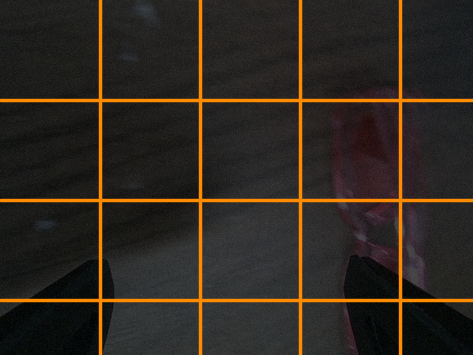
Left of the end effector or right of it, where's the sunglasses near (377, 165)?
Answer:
right
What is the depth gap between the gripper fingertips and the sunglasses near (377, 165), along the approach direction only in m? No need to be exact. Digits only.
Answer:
0.08
